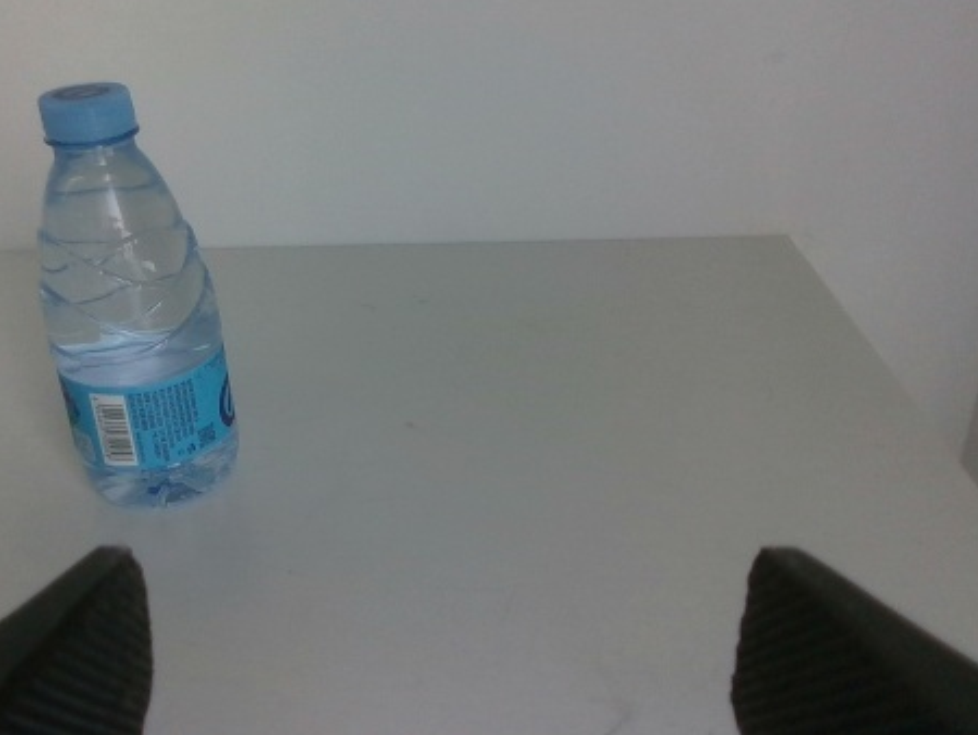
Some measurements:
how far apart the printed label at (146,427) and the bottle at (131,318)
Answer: 4.6 centimetres.
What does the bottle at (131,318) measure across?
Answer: 6.3 centimetres.
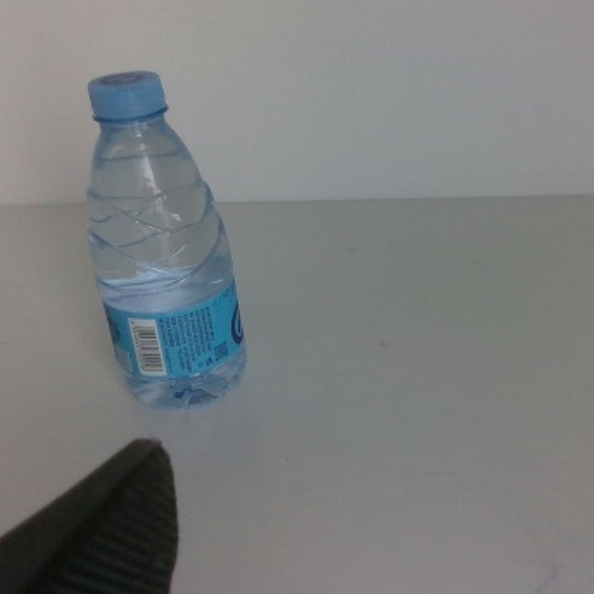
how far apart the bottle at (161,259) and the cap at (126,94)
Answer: 7.7 centimetres.
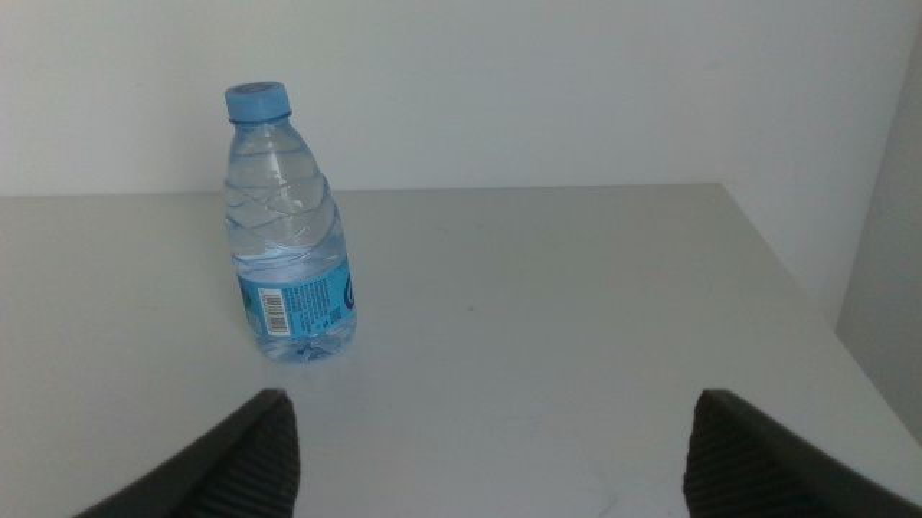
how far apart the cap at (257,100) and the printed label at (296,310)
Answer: 12.3 centimetres.
